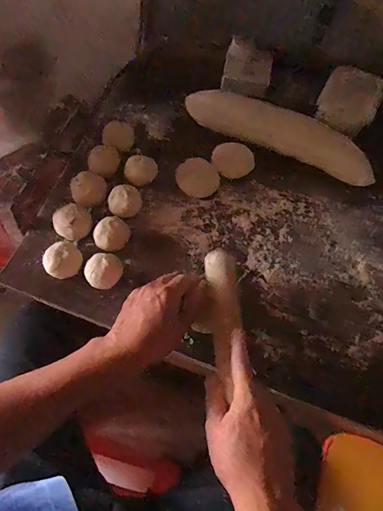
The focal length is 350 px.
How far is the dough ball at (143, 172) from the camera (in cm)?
54.0
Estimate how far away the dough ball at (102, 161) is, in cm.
56.5
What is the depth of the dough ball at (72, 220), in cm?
51.0
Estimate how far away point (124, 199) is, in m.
0.499
